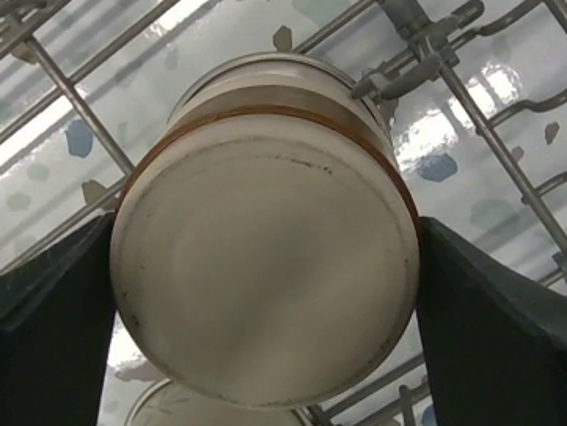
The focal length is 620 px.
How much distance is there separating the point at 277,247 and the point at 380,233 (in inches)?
0.81

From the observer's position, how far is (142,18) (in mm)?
237

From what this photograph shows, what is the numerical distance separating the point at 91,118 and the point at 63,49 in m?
0.049

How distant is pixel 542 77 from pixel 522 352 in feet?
0.590

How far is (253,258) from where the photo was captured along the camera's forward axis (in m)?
0.126

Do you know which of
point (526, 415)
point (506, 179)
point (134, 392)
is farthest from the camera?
point (134, 392)

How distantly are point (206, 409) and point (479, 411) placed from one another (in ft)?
0.402

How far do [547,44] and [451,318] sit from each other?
0.158 m

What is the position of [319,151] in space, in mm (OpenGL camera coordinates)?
(7, 12, -118)

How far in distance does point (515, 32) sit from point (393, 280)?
15.0 centimetres

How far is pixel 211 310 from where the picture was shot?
0.427 ft

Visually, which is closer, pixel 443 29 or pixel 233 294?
pixel 233 294

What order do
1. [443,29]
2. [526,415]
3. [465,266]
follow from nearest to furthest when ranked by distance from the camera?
1. [526,415]
2. [465,266]
3. [443,29]

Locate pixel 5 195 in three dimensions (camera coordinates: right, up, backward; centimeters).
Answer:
(-11.9, 0.8, -26.2)

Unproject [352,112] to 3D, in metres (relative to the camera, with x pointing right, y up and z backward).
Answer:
(0.017, 0.025, -0.151)

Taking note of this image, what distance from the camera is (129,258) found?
0.127 metres

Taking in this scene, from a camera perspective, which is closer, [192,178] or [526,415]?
[526,415]

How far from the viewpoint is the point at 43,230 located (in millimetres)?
266

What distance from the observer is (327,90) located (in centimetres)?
16.5

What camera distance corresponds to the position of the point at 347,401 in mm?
275

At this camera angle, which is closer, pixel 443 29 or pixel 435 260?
pixel 435 260

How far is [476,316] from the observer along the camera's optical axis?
0.342 ft

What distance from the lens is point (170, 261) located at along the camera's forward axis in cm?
12.6
